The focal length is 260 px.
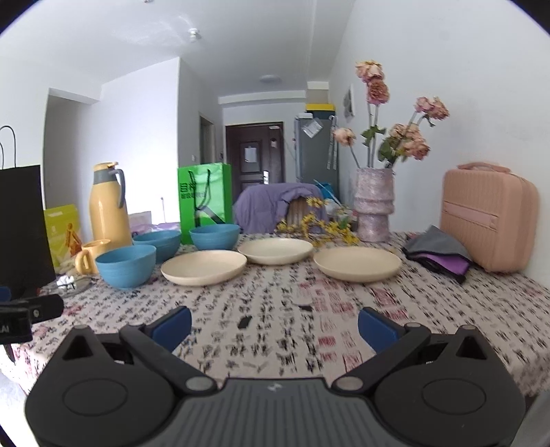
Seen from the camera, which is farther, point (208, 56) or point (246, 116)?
point (246, 116)

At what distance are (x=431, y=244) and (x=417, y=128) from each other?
38.4cm

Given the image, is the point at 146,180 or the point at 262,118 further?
the point at 262,118

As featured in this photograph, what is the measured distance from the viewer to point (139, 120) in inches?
105.50

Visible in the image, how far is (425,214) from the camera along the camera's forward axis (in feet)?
3.397

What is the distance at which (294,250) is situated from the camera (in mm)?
707

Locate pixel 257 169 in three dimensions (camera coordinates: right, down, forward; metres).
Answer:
(-0.366, -1.595, 4.967)

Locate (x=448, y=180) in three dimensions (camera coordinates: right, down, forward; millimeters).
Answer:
(499, -198, 600)

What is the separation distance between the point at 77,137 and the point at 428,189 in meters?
4.371

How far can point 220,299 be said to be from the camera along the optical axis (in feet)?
1.442

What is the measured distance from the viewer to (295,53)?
2.645m

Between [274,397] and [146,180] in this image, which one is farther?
[146,180]

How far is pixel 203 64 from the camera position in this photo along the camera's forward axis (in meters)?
2.773

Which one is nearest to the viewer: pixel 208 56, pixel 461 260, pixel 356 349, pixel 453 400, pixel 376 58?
pixel 453 400

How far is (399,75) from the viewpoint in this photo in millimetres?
1060

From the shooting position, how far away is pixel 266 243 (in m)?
0.745

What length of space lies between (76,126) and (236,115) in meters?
3.108

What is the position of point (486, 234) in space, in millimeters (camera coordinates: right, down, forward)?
(485, -32, 442)

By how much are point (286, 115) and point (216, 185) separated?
14.804 feet

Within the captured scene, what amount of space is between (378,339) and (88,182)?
4.104 m

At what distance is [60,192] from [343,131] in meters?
4.372

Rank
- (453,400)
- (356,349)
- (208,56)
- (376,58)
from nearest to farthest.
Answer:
(453,400) → (356,349) → (376,58) → (208,56)

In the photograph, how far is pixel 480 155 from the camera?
1.900ft
